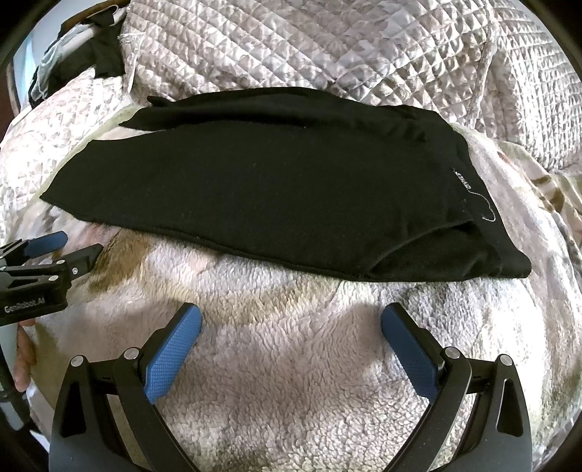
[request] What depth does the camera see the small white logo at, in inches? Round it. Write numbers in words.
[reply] six inches
